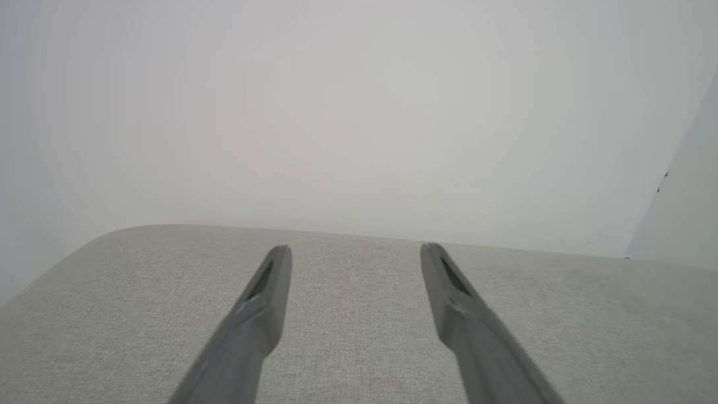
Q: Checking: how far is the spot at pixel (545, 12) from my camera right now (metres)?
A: 0.538m
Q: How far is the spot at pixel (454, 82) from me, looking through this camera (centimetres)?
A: 57.0cm
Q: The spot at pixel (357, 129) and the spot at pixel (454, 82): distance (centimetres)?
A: 18.5cm
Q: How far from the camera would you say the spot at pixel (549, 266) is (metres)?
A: 0.437m
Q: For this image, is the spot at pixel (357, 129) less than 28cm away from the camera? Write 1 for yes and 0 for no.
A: 0
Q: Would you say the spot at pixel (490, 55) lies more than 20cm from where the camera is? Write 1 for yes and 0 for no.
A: 1
